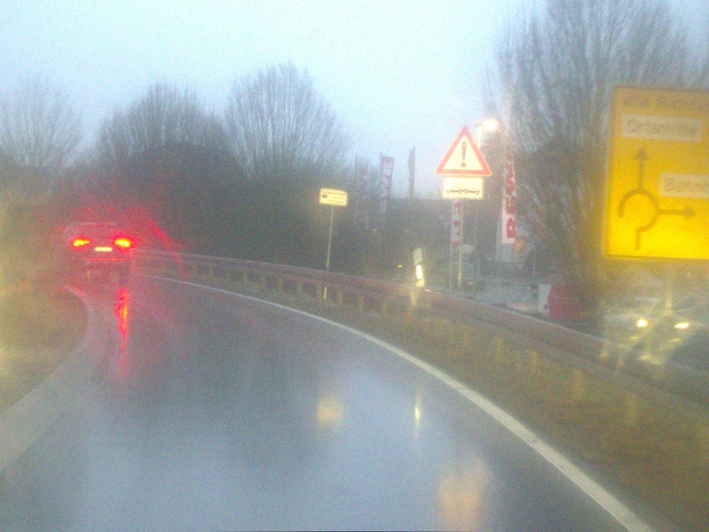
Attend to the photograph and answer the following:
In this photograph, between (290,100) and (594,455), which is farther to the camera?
(290,100)

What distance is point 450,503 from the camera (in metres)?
22.3

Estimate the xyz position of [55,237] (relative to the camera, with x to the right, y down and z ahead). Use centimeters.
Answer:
(-454, -43, 2298)

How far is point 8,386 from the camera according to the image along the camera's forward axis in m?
13.2

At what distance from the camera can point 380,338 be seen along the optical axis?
72.3 ft

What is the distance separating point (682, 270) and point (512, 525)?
6415 millimetres

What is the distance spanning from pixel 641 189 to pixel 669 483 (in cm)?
570

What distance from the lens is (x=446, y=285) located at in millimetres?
21716

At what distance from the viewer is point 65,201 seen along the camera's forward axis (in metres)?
23.0

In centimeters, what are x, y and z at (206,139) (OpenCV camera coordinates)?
(-581, -493, 5953)

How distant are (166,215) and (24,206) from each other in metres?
37.1

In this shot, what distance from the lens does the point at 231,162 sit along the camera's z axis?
48.6 m

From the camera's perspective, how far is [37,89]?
23.0 meters

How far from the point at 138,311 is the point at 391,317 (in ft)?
77.3

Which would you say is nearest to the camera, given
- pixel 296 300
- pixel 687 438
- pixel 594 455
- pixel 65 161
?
pixel 594 455

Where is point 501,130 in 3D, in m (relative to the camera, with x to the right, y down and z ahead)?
(2.14, -1.97, 22.19)

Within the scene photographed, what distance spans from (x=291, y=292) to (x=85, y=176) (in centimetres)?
1275

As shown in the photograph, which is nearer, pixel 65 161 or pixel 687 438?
pixel 687 438

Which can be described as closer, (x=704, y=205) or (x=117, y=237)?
(x=704, y=205)

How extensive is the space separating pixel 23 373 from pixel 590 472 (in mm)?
6420

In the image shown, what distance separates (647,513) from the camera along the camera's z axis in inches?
337

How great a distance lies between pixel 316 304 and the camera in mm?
32572

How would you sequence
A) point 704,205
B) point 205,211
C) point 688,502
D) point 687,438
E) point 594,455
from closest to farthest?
point 688,502, point 594,455, point 687,438, point 704,205, point 205,211
